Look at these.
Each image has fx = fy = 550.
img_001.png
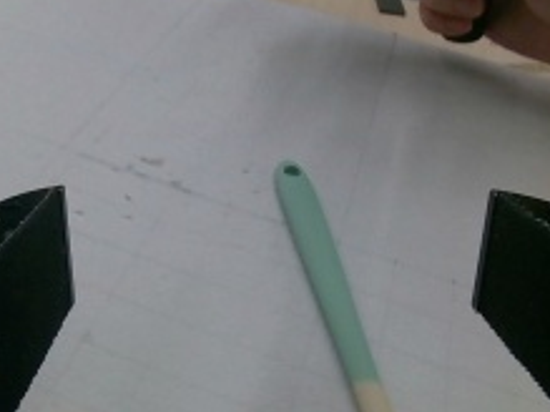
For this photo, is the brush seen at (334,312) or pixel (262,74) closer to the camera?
brush seen at (334,312)
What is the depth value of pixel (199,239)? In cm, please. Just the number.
20.8
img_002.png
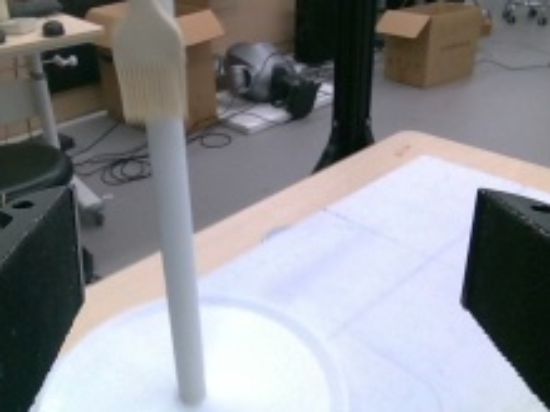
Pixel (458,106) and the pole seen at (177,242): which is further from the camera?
pixel (458,106)
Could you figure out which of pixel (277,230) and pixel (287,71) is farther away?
pixel (287,71)
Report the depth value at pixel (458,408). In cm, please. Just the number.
38.0
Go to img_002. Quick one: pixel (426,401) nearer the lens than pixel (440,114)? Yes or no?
yes
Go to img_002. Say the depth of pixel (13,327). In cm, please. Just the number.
7.3
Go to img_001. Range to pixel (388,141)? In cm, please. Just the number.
27.6
